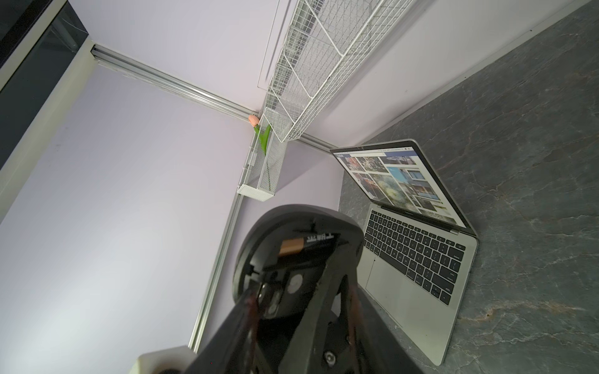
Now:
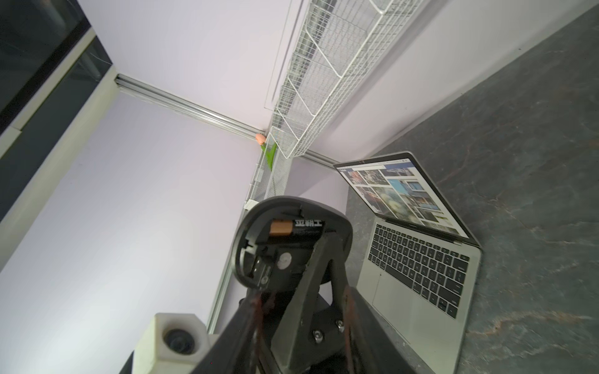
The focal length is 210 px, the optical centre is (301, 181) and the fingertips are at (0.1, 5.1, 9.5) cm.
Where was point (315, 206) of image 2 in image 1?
[328, 217]
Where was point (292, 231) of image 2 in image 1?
[302, 248]
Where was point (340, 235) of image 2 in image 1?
[353, 246]
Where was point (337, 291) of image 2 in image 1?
[346, 302]
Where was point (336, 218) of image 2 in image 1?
[349, 227]
